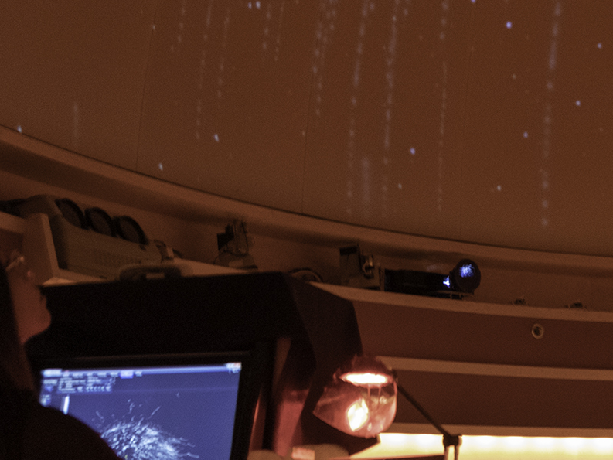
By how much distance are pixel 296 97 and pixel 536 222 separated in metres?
1.27

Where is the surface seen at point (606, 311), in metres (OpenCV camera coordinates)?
(1.35, 0.37, 4.21)

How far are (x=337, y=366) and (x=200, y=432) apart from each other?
0.68ft

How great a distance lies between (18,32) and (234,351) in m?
2.19

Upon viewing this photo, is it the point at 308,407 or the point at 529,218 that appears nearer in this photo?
the point at 308,407

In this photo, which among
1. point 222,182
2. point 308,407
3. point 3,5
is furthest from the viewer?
point 222,182

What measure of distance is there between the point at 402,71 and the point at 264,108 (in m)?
0.62

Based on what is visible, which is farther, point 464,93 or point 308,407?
point 464,93

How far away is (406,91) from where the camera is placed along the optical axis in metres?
3.97

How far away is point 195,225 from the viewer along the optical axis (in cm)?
371

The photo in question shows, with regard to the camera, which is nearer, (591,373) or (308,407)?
(308,407)

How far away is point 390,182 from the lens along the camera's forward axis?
4026 mm

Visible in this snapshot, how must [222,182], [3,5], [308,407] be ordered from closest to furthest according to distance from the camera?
1. [308,407]
2. [3,5]
3. [222,182]

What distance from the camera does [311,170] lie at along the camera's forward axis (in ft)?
12.7

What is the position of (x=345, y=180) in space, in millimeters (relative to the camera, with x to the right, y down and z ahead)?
(166, -204, 3958)

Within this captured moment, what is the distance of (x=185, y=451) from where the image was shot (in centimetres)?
118

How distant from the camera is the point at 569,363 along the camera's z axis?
4223 mm

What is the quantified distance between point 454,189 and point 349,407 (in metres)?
2.97

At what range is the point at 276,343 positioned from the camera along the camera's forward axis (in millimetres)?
1187

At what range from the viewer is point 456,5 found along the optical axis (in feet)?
12.8

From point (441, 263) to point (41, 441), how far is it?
327 centimetres

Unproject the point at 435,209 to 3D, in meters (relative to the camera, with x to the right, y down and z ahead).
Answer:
(0.56, -0.09, 4.11)

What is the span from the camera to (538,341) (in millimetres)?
4197
